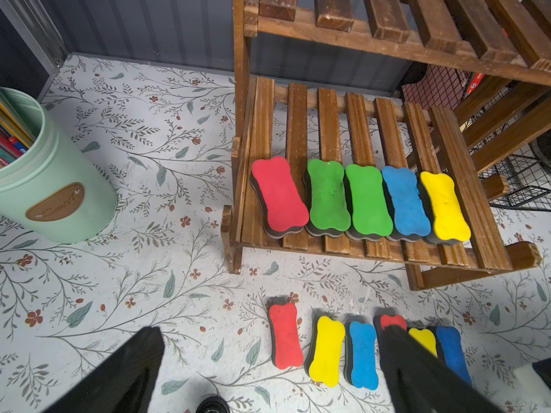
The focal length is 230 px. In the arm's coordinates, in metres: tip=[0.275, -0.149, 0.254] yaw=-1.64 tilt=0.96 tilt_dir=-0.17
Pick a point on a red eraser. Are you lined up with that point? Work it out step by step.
Red eraser: at (287, 351)
Where the gripper would land if it went straight down: (243, 337)
Offset right in the picture ≈ 0.055 m
Offset up in the picture ≈ -0.015 m
Picture right, in the arm's axes = (cos(yaw), sin(yaw)) = (cos(-1.64), sin(-1.64)) = (-0.069, -0.998)
Picture up, in the arm's axes = (-sin(yaw), cos(yaw)) = (0.998, -0.069)
Move = offset right · picture right + offset up · picture up = 0.055 · (-0.069, -0.998) + (-0.015) · (0.998, -0.069) = (-0.019, -0.054) m
New position = tip + move = (0.275, -0.149) + (-0.019, -0.054) = (0.256, -0.203) m
Distance to move = √((-0.019)² + (-0.054)²) = 0.057 m
Lined up (within 0.02 m)? 0.057 ≥ 0.02, so no
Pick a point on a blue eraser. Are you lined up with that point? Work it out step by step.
Blue eraser: at (363, 331)
Where the gripper would land if it went straight down: (243, 337)
Offset right in the picture ≈ 0.159 m
Offset up in the picture ≈ 0.006 m
Picture right, in the arm's axes = (cos(yaw), sin(yaw)) = (cos(-1.64), sin(-1.64)) = (-0.069, -0.998)
Picture up, in the arm's axes = (-sin(yaw), cos(yaw)) = (0.998, -0.069)
Move = offset right · picture right + offset up · picture up = 0.159 · (-0.069, -0.998) + 0.006 · (0.998, -0.069) = (-0.005, -0.159) m
New position = tip + move = (0.275, -0.149) + (-0.005, -0.159) = (0.270, -0.308) m
Distance to move = √((-0.005)² + (-0.159)²) = 0.159 m
Lined up (within 0.02 m)? 0.159 ≥ 0.02, so no
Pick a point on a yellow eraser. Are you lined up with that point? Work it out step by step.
Yellow eraser: at (331, 331)
Where the gripper would land if it went straight down: (243, 337)
Offset right in the picture ≈ 0.115 m
Offset up in the picture ≈ 0.006 m
Picture right, in the arm's axes = (cos(yaw), sin(yaw)) = (cos(-1.64), sin(-1.64)) = (-0.069, -0.998)
Picture up, in the arm's axes = (-sin(yaw), cos(yaw)) = (0.998, -0.069)
Move = offset right · picture right + offset up · picture up = 0.115 · (-0.069, -0.998) + 0.006 · (0.998, -0.069) = (-0.002, -0.115) m
New position = tip + move = (0.275, -0.149) + (-0.002, -0.115) = (0.273, -0.264) m
Distance to move = √((-0.002)² + (-0.115)²) = 0.115 m
Lined up (within 0.02 m)? 0.115 ≥ 0.02, so no
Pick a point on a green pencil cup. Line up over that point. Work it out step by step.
Green pencil cup: at (51, 191)
Where the gripper would land if it went straight down: (243, 337)
Offset right in the picture ≈ -0.213 m
Offset up in the picture ≈ 0.129 m
Picture right, in the arm's axes = (cos(yaw), sin(yaw)) = (cos(-1.64), sin(-1.64)) = (-0.069, -0.998)
Picture up, in the arm's axes = (-sin(yaw), cos(yaw)) = (0.998, -0.069)
Move = offset right · picture right + offset up · picture up = -0.213 · (-0.069, -0.998) + 0.129 · (0.998, -0.069) = (0.143, 0.204) m
New position = tip + move = (0.275, -0.149) + (0.143, 0.204) = (0.418, 0.055) m
Distance to move = √(0.143² + 0.204²) = 0.249 m
Lined up to begin with (within 0.02 m)? 0.249 ≥ 0.02, so no
